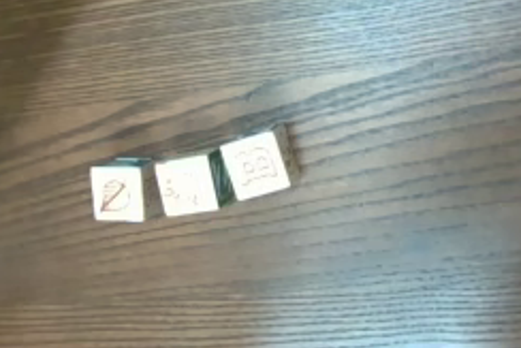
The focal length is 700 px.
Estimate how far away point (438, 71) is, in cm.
34.6
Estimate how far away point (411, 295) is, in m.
0.376
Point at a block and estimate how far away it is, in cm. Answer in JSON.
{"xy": [259, 159], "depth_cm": 35.3}
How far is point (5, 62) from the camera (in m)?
0.419
